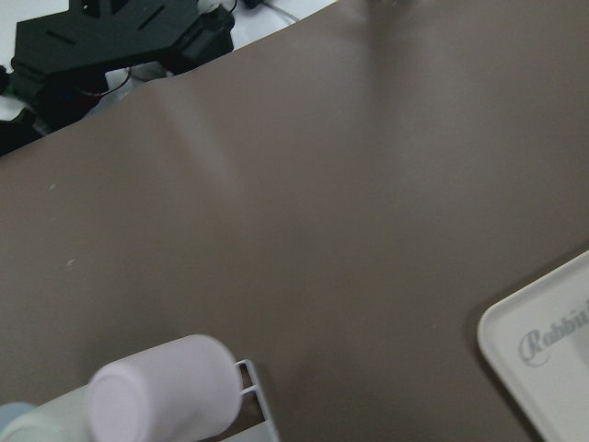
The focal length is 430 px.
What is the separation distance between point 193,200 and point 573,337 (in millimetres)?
390

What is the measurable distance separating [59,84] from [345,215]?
373 millimetres

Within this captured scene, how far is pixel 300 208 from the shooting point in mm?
448

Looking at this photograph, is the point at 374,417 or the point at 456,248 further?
the point at 456,248

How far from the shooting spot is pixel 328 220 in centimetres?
44.1

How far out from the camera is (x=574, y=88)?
447mm

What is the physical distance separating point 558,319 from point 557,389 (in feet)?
0.199

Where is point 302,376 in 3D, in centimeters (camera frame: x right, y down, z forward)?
(0.7, 14.4, 40.4)

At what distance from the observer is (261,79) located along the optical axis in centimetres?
49.4

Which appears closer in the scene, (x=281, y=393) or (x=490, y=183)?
(x=281, y=393)

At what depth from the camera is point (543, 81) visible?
453mm

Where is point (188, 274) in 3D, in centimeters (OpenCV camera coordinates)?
(-11.0, 5.3, 44.3)

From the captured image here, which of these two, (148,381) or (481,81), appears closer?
(148,381)

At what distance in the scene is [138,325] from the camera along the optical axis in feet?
1.426

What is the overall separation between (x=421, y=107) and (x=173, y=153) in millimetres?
278

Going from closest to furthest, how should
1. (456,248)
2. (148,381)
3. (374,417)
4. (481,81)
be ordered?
(148,381)
(374,417)
(456,248)
(481,81)

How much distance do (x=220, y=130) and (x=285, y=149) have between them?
0.262ft

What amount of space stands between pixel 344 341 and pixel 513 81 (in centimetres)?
32.7

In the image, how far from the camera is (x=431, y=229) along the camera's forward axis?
426 mm

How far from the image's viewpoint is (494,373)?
0.385 m

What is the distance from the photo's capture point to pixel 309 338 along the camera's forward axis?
0.412 m

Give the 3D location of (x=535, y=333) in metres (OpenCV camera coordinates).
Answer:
(0.217, 0.099, 0.386)

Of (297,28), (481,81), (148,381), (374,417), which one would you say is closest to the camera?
(148,381)
